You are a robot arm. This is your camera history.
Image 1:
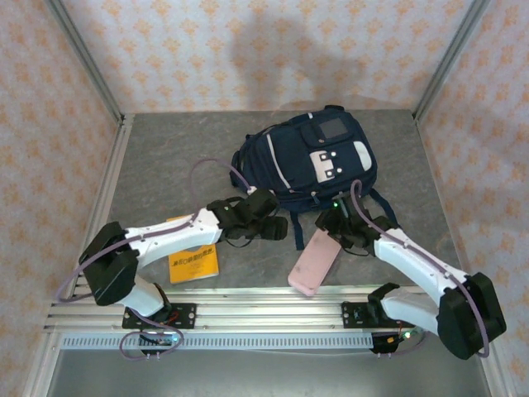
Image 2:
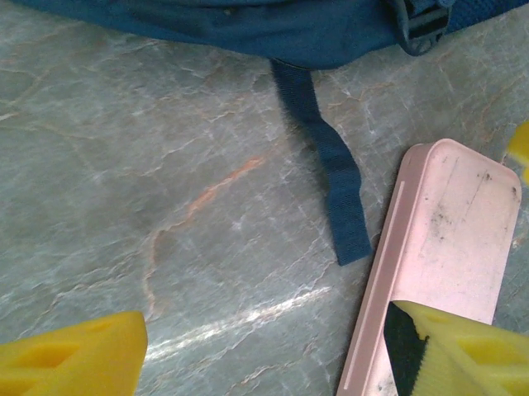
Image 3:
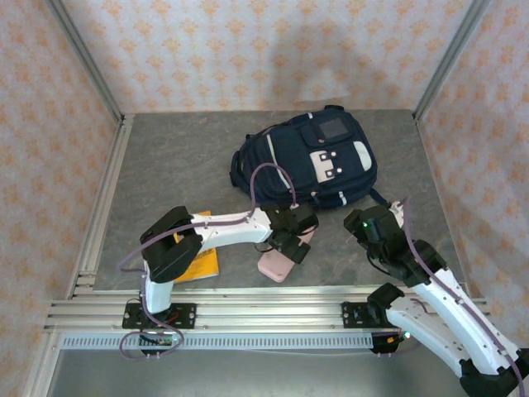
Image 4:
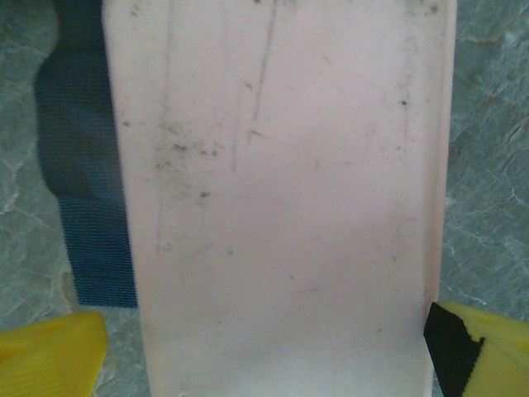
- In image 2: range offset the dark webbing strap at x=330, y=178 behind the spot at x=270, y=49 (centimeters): 3.7
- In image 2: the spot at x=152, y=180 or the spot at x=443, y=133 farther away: spot at x=443, y=133
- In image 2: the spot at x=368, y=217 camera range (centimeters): 21.8
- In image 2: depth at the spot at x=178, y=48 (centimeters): 17.8
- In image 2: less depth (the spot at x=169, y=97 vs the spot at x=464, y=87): spot at x=169, y=97
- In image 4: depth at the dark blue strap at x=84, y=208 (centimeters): 11.8
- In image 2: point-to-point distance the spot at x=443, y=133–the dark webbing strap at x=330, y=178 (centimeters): 11.0
